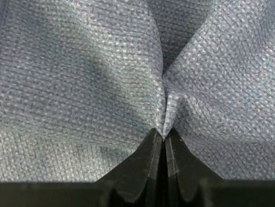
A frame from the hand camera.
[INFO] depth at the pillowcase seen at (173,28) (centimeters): 15.8
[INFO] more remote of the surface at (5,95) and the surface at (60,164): surface at (60,164)
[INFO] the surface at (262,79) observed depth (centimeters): 13.7
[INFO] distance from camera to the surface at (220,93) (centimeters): 13.7
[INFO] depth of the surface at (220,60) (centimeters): 13.5
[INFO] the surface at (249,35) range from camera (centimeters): 13.6
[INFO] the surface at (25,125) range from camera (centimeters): 14.7
